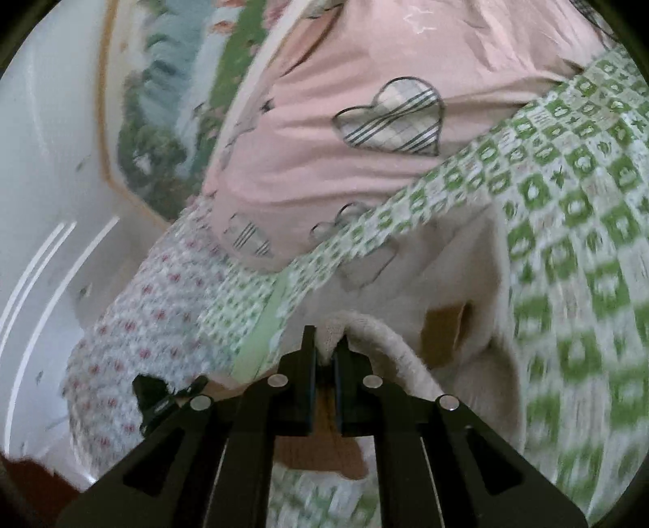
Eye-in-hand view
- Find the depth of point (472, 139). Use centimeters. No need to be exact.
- ~34 centimetres
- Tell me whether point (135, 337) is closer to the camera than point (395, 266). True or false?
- False
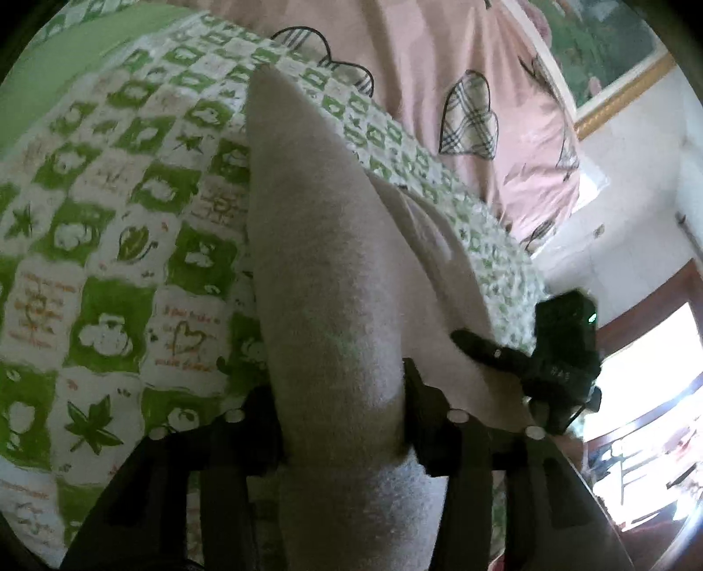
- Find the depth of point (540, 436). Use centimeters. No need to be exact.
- ~6 centimetres
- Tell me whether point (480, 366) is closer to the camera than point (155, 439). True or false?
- False
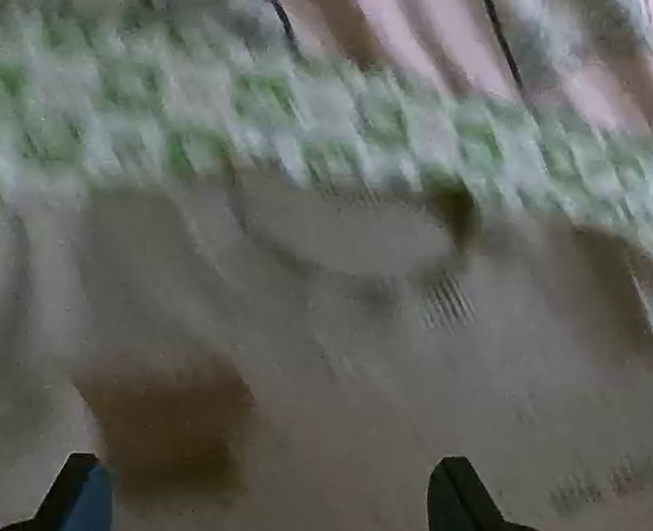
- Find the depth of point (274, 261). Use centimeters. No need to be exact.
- ~30 centimetres
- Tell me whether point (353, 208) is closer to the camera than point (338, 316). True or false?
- False
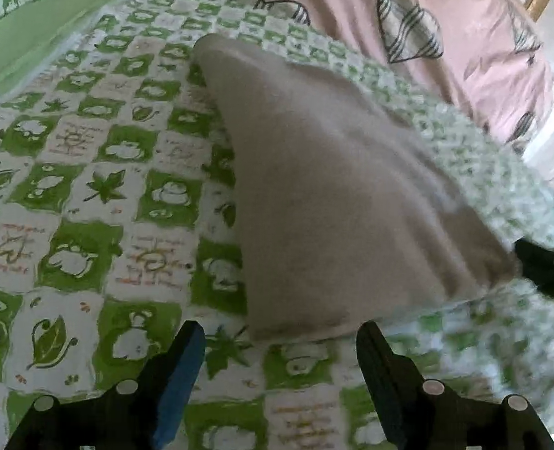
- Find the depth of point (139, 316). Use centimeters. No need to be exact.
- ~13 centimetres
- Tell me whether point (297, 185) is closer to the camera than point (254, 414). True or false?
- False
